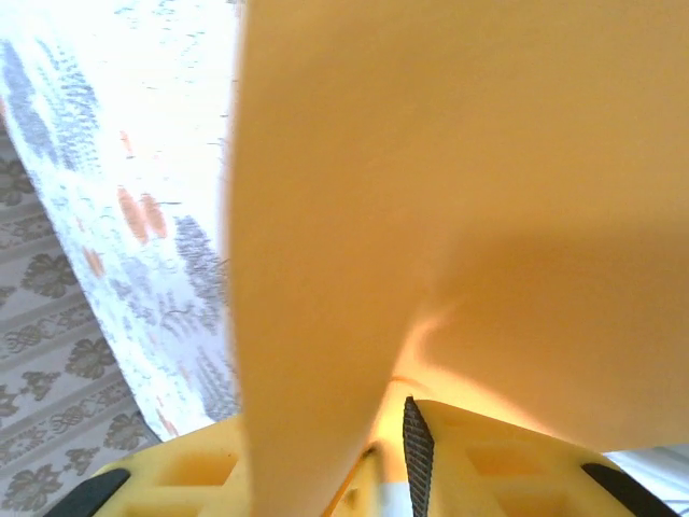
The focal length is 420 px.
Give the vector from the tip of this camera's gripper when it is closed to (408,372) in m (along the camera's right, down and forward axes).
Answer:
(0.016, -0.004, 0.025)

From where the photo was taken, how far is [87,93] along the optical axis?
231mm

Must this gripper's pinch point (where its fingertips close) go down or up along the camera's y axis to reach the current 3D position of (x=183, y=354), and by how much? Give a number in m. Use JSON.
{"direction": "down", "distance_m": 0.034}

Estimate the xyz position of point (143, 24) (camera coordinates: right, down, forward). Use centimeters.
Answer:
(-7.6, -8.7, 15.5)

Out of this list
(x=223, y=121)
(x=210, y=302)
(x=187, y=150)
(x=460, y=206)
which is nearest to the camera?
(x=460, y=206)

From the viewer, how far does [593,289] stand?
2.96 inches

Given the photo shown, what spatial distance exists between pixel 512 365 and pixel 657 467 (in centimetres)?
3.1

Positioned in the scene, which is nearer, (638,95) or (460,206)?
(638,95)

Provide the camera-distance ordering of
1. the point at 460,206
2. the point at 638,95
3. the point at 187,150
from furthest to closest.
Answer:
1. the point at 187,150
2. the point at 460,206
3. the point at 638,95

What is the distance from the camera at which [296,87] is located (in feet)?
0.358

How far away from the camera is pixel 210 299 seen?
8.57 inches

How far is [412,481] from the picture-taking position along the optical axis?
8.7cm

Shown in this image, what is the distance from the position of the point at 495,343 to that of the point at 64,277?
2.270 ft

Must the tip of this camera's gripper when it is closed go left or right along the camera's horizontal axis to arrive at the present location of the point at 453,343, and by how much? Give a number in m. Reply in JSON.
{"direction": "right", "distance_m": 0.025}

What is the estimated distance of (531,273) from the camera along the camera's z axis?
3.25 inches

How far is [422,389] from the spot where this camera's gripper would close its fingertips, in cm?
3.1

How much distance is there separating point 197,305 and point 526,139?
20.4 cm

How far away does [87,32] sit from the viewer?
0.197m

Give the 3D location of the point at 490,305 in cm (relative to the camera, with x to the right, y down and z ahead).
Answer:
(3.1, 1.0, 9.2)

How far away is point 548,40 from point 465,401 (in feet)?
0.272

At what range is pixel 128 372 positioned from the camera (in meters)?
0.542

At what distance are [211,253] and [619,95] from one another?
6.62 inches

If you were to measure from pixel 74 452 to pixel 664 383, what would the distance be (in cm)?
79.5

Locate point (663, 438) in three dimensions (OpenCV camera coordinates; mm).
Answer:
(58, 33, 76)

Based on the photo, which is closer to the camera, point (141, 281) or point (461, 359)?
point (461, 359)

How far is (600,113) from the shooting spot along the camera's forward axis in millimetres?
64

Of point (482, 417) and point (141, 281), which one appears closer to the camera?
point (482, 417)
